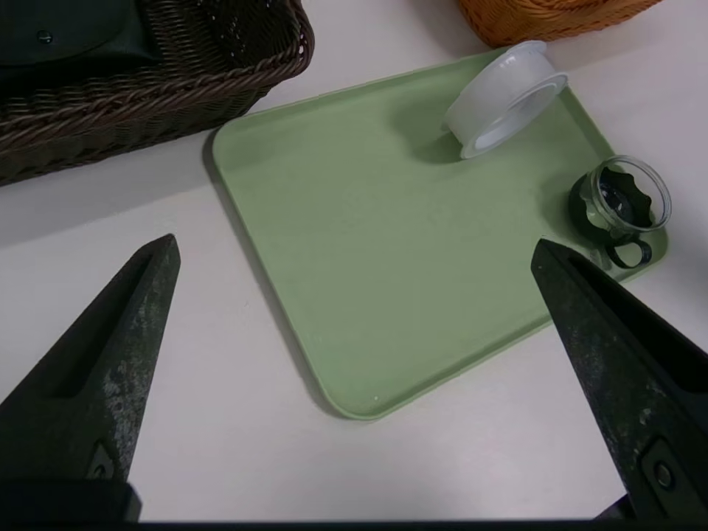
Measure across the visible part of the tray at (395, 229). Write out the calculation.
True span ≈ 27.1 cm
Opposite edges: (378, 81), (502, 348)
Span in pixels = √((502 - 378)² + (348 - 81)²) = 294 px
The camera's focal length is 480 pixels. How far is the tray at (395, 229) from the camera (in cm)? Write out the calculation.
Distance from the camera = focal length × true span / span in pixels = 480 × 27.1 / 294 = 44.2 cm
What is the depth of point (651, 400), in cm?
7.8
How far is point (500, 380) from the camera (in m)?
0.382
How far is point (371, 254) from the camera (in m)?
0.397
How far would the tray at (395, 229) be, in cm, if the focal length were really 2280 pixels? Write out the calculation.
Distance from the camera = focal length × true span / span in pixels = 2280 × 27.1 / 294 = 210.2 cm
